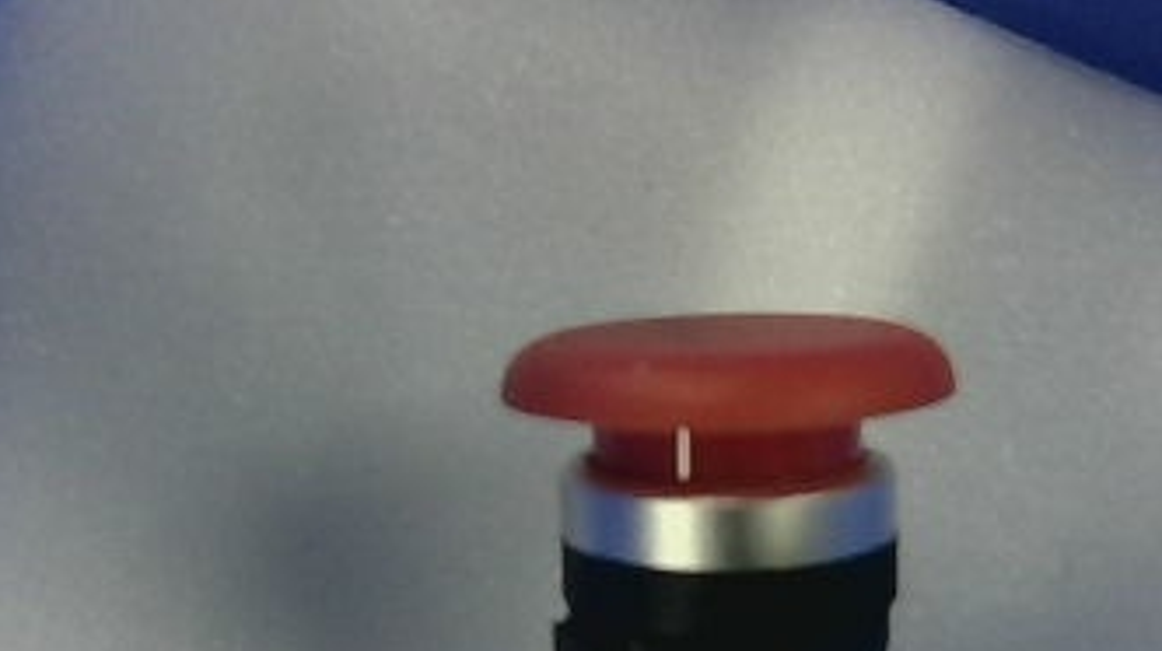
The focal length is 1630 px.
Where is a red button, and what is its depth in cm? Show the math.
Pixel: (694, 400)
Edges: (509, 404), (929, 404)
Size in the image = 929 - 509 = 420 px
Real size ~ 3.7 cm
Depth = focal length * real size / size in the image = 1630 * 3.7 / 420 = 14.4 cm
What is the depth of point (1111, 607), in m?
0.189
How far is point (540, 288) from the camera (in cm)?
18.1
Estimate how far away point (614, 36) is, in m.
0.177
